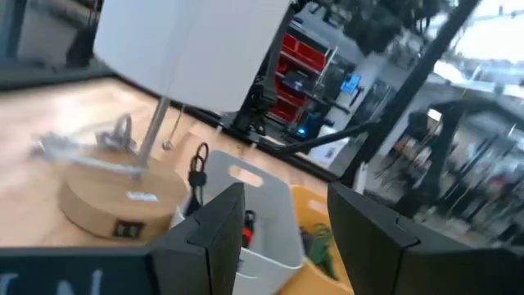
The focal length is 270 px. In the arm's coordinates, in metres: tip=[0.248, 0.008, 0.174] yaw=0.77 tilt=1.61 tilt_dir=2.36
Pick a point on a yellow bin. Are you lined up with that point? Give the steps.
Yellow bin: at (309, 282)
Where the gripper would land if lowered vertically: below the image
Gap right in the image ≈ 0.110 m
Gap up in the image ≈ 0.122 m
Image right, in the arm's axes = (cos(yaw), sin(yaw)) = (cos(0.77), sin(0.77)) = (0.718, 0.696)
Image up, in the arm's axes = (-sin(yaw), cos(yaw)) = (-0.696, 0.718)
Move = gap right × image right + gap up × image up = 0.110 × (0.718, 0.696) + 0.122 × (-0.696, 0.718) = (-0.006, 0.164) m
New position = tip + move = (0.248, 0.008) + (-0.006, 0.164) = (0.242, 0.172) m
Length of the move = √((-0.006)² + 0.164²) = 0.164 m
Lined up (within 0.02 m)? 0.164 ≥ 0.02, so no
